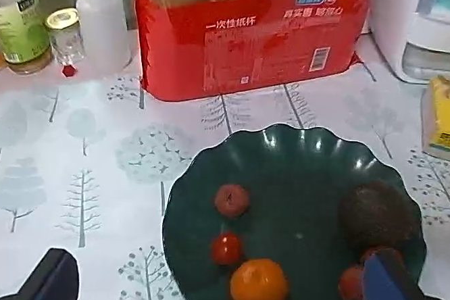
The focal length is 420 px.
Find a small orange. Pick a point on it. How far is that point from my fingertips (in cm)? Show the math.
Where the fingertips would meet: at (215, 253), depth ≈ 13.1 cm
Small orange: at (257, 283), depth ≈ 30.8 cm
Ahead = object depth − fingertip depth = 30.8 − 13.1 = 17.7 cm
Right of the fingertips ≈ 3.3 cm
Down from the fingertips ≈ 7.2 cm
Distance = √(ahead² + right² + down²) = √(17.7² + 3.3² + 7.2²) = 19.4 cm
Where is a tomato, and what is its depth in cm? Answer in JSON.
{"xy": [227, 243], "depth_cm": 34.6}
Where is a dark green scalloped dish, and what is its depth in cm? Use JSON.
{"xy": [294, 173], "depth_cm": 42.2}
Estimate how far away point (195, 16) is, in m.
0.40
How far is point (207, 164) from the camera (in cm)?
41.1
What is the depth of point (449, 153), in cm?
43.2
